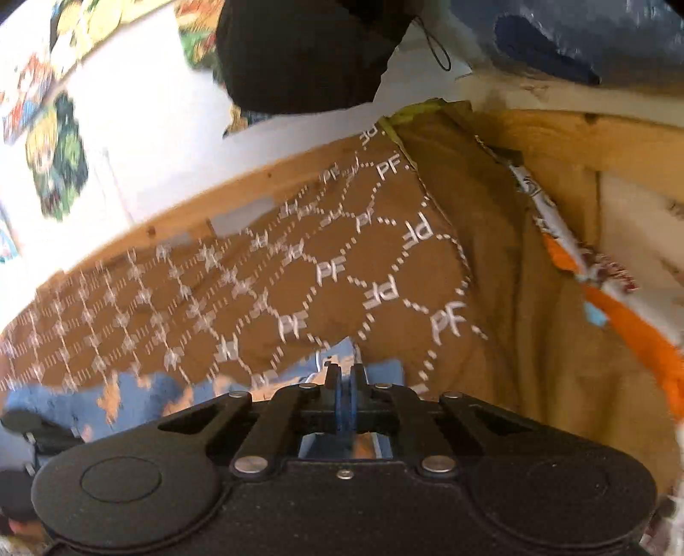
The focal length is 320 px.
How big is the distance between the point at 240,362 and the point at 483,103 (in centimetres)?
51.9

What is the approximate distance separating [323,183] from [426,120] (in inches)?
7.48

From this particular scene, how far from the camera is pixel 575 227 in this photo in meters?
0.28

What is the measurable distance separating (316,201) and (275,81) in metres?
0.20

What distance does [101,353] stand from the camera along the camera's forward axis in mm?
437

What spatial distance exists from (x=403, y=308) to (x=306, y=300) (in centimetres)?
11.0

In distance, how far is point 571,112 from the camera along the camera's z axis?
0.22 meters

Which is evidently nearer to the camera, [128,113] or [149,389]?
[149,389]

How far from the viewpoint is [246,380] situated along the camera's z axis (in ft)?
1.06

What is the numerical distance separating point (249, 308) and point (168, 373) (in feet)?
0.48

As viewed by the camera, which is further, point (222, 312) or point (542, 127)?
point (222, 312)

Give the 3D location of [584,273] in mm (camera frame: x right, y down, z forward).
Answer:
(172, -18, 185)

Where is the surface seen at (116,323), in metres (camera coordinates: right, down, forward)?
(-0.429, 0.049, 0.484)

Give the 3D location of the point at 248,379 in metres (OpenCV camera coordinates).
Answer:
(-0.105, 0.088, 0.324)

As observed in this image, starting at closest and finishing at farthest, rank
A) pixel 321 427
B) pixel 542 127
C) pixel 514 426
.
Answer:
pixel 514 426 → pixel 321 427 → pixel 542 127

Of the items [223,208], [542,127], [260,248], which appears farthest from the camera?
[223,208]

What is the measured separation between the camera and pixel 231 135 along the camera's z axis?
0.55m

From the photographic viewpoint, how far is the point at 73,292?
1.692ft

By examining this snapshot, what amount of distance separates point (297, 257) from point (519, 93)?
1.207 ft

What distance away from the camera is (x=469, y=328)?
222mm

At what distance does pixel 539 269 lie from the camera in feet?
0.65

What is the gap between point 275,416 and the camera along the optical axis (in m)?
0.08

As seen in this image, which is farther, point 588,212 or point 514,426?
point 588,212
